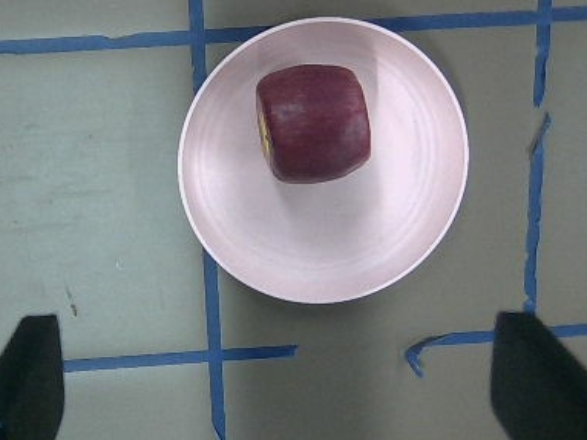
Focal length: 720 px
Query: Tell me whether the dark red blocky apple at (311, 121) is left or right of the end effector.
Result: I'm going with right.
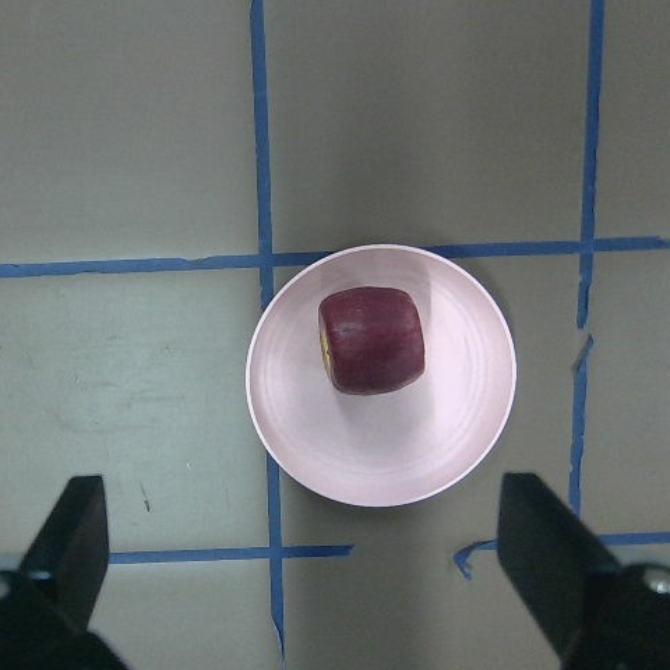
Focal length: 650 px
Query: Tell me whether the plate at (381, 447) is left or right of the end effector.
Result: I'm going with right.
